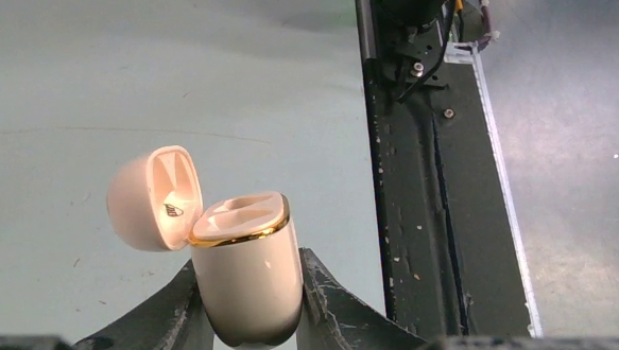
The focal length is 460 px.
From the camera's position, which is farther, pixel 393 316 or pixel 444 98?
pixel 444 98

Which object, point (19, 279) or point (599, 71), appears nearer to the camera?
point (19, 279)

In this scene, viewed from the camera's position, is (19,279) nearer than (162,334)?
No

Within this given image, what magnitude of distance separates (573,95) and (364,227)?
0.303m

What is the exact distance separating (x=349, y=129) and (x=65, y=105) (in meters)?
0.258

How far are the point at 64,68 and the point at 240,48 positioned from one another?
0.166 metres

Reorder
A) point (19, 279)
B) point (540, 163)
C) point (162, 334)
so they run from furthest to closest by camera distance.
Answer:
point (540, 163)
point (19, 279)
point (162, 334)

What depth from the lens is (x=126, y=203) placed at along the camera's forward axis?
8.9 centimetres

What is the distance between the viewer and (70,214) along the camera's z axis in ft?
1.117

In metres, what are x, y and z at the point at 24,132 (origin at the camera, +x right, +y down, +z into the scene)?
(-0.239, -0.037, 0.363)

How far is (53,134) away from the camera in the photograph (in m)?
0.368

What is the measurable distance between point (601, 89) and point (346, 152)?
0.321 metres

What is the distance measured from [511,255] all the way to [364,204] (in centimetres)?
13.6

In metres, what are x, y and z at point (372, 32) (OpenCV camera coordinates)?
(0.065, -0.151, 0.503)

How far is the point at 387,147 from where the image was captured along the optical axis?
0.439 metres

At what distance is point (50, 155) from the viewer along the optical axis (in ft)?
1.177

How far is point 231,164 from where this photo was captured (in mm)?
395

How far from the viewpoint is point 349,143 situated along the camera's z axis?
1.426ft

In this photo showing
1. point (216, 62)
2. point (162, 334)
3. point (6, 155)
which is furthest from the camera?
point (216, 62)

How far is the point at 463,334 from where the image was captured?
1.214 feet

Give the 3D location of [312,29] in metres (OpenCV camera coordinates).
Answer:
(0.002, -0.152, 0.491)

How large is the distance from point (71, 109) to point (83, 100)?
0.044 ft

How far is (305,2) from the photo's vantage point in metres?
0.506
